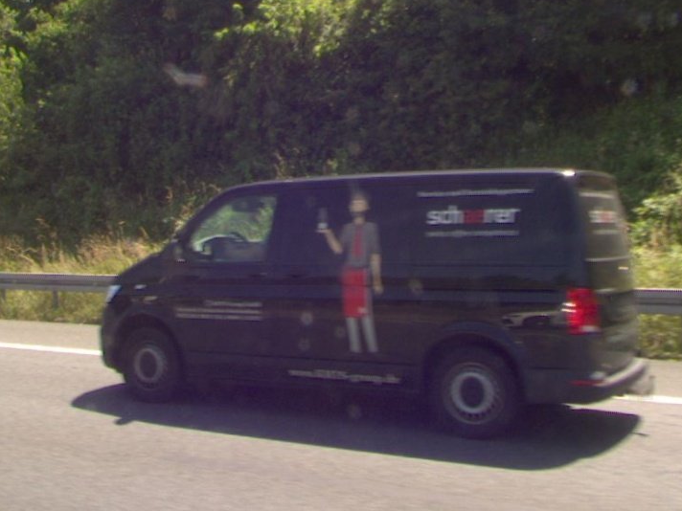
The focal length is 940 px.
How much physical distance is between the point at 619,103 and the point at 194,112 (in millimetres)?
9703

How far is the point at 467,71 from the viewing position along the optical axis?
19.5m

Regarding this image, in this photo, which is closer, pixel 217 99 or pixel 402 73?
pixel 402 73

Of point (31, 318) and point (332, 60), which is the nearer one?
point (31, 318)

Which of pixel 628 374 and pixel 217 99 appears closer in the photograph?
pixel 628 374

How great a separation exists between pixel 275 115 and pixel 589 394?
1555cm

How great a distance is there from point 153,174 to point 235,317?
14.5m

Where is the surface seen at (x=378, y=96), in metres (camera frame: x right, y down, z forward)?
(0.83, -3.46, 21.17)

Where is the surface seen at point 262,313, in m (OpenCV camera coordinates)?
(-0.65, 0.45, 7.71)

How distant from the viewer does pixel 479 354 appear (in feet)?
23.5

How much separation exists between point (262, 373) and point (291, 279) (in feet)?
2.62

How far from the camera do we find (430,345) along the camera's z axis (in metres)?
6.97

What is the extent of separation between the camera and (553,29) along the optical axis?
1842 cm

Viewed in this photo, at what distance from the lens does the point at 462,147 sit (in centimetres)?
1948

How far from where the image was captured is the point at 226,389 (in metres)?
9.05

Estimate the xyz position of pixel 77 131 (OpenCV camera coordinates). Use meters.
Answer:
(-6.55, -2.94, 22.78)

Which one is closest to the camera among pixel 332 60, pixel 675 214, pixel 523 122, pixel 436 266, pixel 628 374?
pixel 628 374

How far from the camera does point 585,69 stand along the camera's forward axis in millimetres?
19093

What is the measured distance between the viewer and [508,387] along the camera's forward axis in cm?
678

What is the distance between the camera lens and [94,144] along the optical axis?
22.5 metres

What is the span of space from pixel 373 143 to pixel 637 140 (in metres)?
5.33

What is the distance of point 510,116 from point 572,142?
1465 mm

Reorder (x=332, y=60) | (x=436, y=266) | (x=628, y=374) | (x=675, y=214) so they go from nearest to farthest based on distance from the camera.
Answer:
(x=628, y=374), (x=436, y=266), (x=675, y=214), (x=332, y=60)
